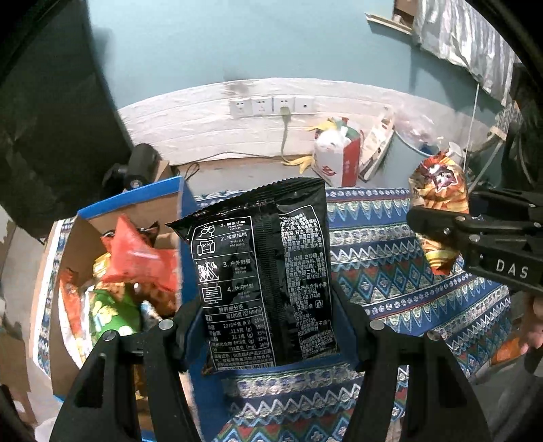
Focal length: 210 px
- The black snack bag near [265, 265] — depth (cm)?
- Maybe 9.1 centimetres.
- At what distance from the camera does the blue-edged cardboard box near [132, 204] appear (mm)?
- That's 263 millimetres.
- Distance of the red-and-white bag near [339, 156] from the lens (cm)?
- Approximately 67.5 centimetres.
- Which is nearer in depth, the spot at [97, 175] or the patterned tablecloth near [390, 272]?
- It's the patterned tablecloth near [390, 272].
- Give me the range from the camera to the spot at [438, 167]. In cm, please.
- Depth: 10.3 centimetres.
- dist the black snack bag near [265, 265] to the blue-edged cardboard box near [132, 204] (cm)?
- Around 27.3 centimetres, point to point.
